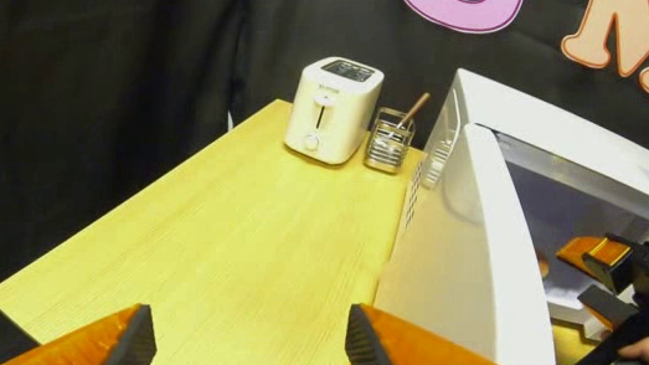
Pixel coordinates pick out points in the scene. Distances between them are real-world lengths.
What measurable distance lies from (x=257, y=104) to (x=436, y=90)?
0.45 metres

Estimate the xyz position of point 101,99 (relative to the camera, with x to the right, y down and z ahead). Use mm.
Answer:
(-379, -155, 584)

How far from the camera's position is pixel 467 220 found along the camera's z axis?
270 mm

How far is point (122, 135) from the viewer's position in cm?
67.7

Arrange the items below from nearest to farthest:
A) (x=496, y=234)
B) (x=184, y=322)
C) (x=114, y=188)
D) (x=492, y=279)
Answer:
(x=492, y=279) < (x=496, y=234) < (x=184, y=322) < (x=114, y=188)

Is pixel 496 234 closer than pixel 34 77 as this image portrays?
Yes

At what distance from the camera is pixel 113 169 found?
690mm

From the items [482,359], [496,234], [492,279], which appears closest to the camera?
[482,359]

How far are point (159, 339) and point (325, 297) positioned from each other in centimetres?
19.5

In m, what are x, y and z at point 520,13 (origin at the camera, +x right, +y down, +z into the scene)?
(0.435, -0.383, 0.697)

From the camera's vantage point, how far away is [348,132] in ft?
2.25

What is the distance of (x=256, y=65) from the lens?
0.93 meters

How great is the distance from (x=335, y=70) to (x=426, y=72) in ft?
0.87

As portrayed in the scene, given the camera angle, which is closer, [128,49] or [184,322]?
[184,322]

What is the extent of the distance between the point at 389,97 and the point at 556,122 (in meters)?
0.50

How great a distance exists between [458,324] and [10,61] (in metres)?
0.59

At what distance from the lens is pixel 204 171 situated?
584mm

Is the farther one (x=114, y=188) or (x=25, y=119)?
(x=114, y=188)

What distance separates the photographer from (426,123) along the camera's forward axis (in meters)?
0.90

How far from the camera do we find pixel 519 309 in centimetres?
15.8

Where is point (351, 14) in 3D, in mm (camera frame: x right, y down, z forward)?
(75, -435, 838)

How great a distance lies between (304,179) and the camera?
652 millimetres

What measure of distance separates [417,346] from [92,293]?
35.4 cm
